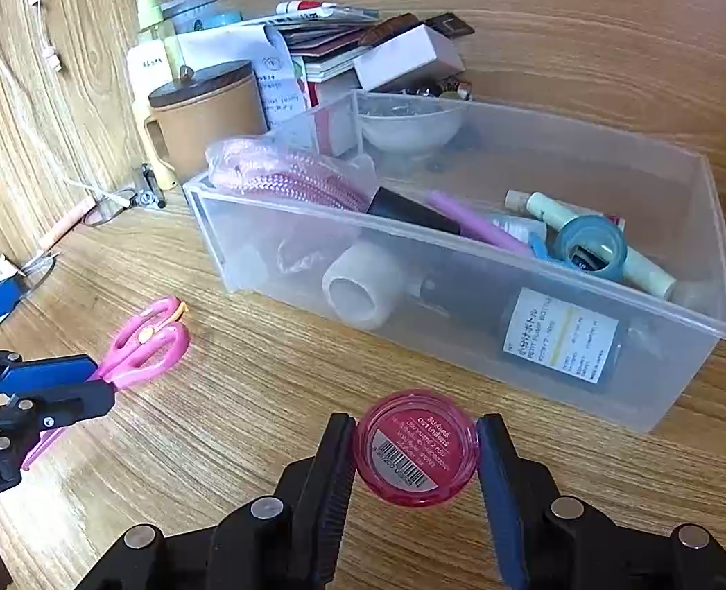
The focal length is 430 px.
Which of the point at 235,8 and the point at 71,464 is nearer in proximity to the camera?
the point at 71,464

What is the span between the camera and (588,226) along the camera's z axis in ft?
0.662

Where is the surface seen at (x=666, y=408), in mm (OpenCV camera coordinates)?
(118, 43, 133)

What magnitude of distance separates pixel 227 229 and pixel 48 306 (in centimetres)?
22.1

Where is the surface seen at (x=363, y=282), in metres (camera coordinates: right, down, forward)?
(0.000, -0.006, 0.190)

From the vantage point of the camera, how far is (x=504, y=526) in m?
0.074

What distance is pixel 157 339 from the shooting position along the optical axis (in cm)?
20.2

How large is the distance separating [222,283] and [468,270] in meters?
0.181

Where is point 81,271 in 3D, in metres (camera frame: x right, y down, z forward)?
(-0.256, -0.025, 0.328)

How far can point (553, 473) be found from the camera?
5.79 inches

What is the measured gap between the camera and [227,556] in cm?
6.2

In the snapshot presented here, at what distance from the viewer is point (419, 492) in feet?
0.349

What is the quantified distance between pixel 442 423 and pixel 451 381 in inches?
3.12

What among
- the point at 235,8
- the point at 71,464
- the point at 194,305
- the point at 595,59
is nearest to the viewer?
the point at 71,464

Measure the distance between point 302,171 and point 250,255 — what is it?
0.211 ft

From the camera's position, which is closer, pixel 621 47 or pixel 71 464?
pixel 71 464

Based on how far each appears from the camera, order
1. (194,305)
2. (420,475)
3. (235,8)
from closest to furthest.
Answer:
1. (420,475)
2. (194,305)
3. (235,8)

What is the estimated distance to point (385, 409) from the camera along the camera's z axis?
0.119m

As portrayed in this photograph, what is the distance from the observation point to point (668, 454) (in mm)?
139

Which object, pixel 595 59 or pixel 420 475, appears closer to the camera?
pixel 420 475

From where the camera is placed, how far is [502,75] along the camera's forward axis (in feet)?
1.117

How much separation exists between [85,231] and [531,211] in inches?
16.80

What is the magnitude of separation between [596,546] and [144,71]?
1.449 feet
